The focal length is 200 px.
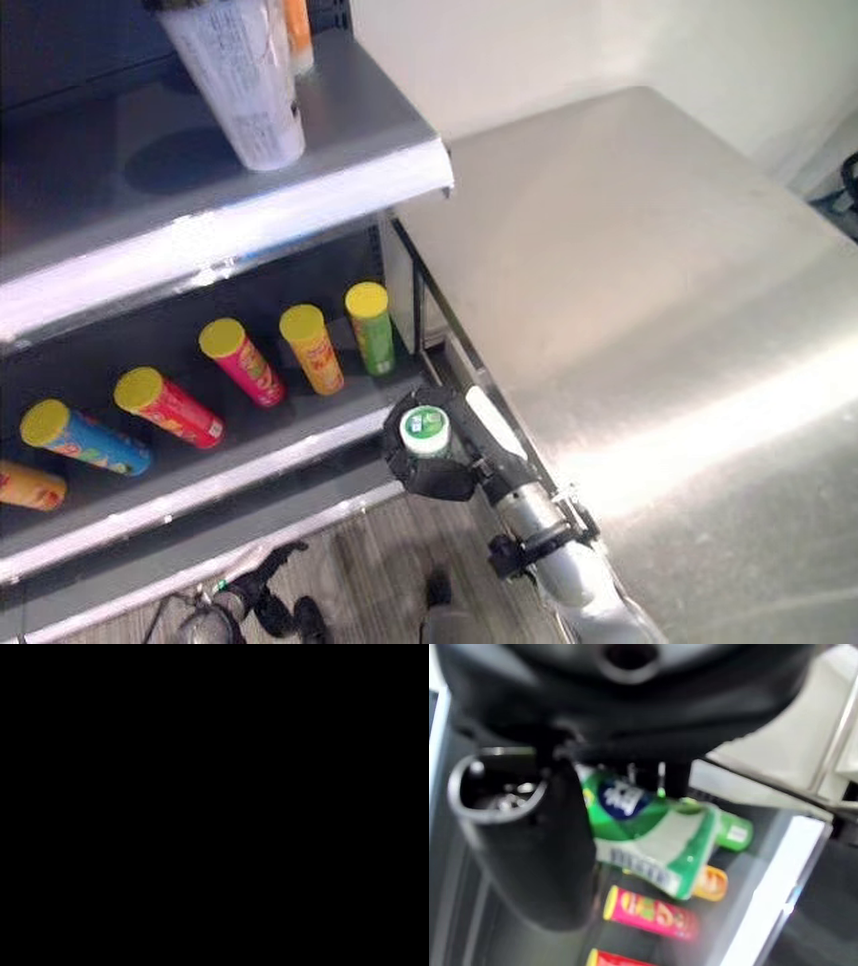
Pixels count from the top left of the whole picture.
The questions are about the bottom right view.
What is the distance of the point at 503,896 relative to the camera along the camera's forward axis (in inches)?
2.90

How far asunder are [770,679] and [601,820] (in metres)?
0.08

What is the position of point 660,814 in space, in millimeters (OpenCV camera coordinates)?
(9, 2, 100)

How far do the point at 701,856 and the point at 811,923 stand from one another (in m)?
0.29

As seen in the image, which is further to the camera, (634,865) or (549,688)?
(634,865)

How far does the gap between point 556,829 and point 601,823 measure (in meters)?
0.04

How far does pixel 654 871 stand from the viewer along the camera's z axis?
90 mm

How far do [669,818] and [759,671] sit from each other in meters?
0.06

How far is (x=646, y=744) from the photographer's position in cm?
6.1

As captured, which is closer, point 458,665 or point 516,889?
point 458,665

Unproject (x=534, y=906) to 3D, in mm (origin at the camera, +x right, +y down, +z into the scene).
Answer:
(-41, 36, 76)

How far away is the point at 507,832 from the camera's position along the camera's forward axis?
5.5 cm

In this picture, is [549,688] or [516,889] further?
[516,889]

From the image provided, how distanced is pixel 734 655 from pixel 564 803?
2.19 inches

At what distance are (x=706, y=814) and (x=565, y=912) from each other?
0.245 feet

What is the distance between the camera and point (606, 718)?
0.05m

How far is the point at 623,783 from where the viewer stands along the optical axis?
0.11m

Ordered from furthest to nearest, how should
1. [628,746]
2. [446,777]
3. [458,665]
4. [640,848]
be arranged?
[446,777] → [640,848] → [628,746] → [458,665]

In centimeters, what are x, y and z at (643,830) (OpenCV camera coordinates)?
(0.1, 0.9, 9.9)

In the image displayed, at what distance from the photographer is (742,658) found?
39mm

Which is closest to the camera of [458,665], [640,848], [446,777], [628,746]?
[458,665]

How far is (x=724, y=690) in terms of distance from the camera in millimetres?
43

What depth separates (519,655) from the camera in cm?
3.8
